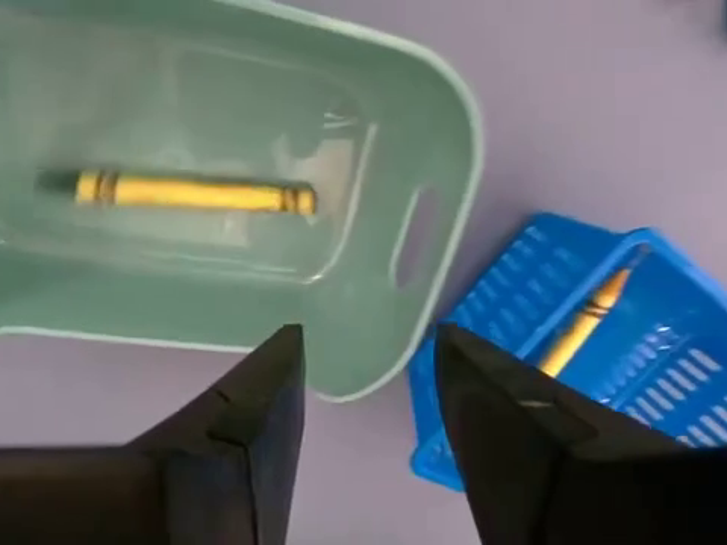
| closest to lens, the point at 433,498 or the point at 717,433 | The point at 717,433 |
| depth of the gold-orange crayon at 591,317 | 22.1 centimeters |
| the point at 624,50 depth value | 18.3 centimeters |
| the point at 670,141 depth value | 20.5 centimeters |
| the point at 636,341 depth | 25.3 centimeters |
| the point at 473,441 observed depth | 8.7 centimeters |
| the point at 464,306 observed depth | 20.5 centimeters |
